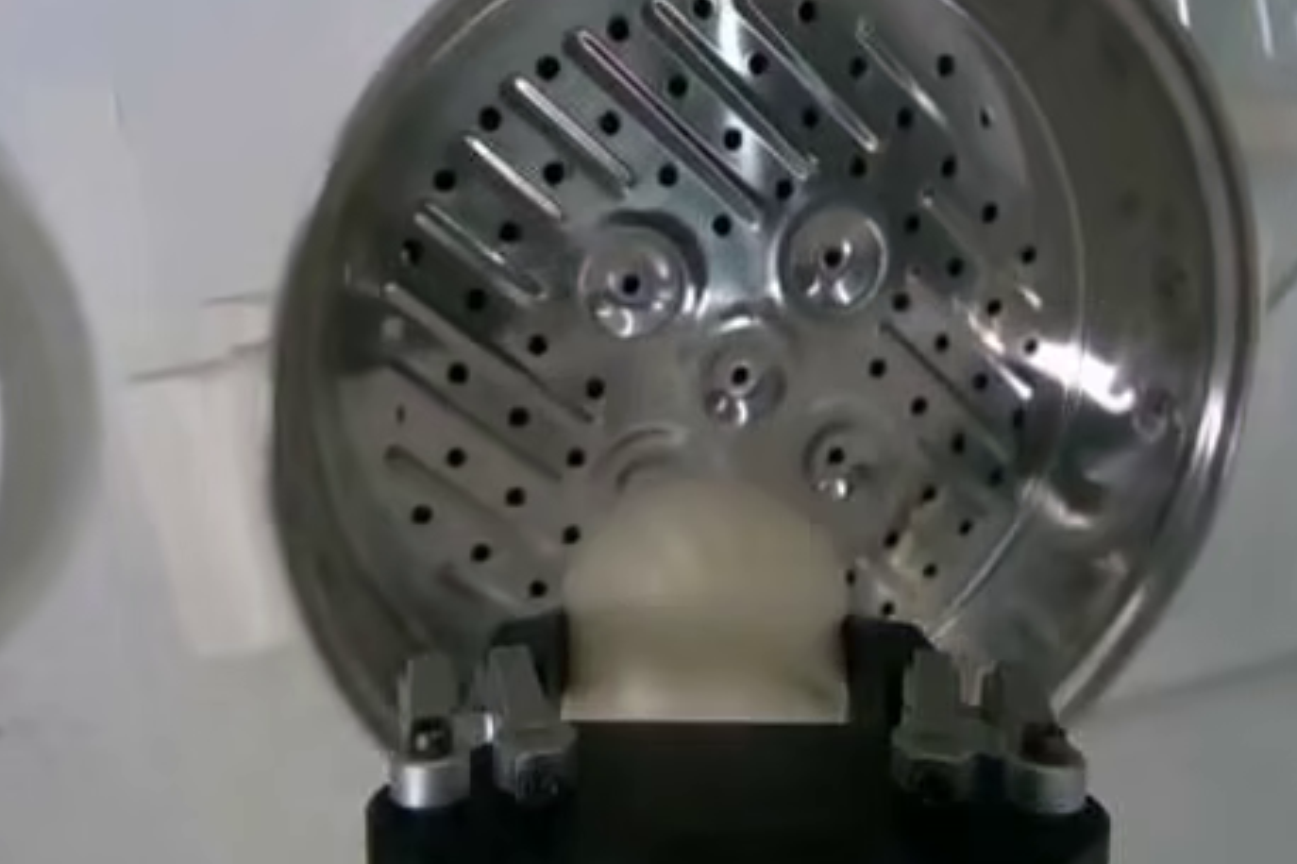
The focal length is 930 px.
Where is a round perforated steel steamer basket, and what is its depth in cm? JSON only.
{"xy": [780, 216], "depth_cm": 30.9}
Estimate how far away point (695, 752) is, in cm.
15.9
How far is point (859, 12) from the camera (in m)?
0.298
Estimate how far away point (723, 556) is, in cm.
22.9
